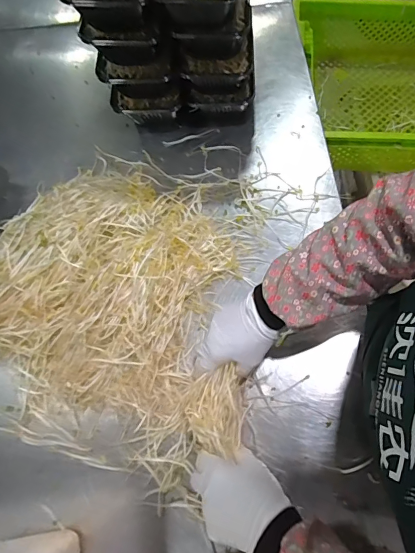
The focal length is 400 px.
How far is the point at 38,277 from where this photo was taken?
24.95 inches

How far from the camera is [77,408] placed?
2.069 feet

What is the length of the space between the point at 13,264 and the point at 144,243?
184 mm

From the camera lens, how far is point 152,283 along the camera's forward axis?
0.595 meters

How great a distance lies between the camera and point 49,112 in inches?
32.46

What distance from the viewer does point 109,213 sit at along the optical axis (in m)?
0.638

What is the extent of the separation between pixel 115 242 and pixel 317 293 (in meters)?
0.322

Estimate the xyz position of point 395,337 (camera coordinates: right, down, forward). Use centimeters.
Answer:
(18.6, 5.6, 36.3)

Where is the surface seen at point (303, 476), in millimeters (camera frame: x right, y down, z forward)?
(138, 261, 551)

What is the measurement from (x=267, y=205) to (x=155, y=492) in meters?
0.439

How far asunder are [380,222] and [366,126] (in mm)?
689

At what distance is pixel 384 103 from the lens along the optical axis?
936mm

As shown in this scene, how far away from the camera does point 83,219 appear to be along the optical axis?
0.630 metres

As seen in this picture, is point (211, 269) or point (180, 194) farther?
point (180, 194)

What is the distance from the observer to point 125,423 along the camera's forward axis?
0.607 meters

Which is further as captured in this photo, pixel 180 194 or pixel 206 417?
pixel 180 194

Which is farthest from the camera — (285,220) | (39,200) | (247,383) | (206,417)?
(39,200)

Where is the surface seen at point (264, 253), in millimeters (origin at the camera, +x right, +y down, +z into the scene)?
(102, -44, 642)

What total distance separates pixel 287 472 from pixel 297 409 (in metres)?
0.079

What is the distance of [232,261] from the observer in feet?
2.097

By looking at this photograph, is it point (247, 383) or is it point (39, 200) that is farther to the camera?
point (39, 200)

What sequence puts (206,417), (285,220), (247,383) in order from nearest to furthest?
(206,417) < (247,383) < (285,220)

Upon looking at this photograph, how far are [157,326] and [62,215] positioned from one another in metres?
0.214
